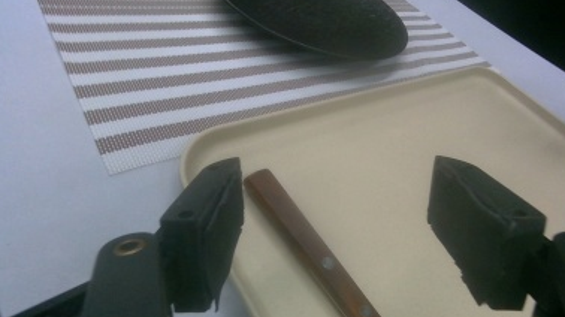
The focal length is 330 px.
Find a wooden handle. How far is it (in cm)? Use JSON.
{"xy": [317, 256], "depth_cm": 15.9}
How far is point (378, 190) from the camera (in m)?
0.21
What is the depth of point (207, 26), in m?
0.28
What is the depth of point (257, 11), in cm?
30.1
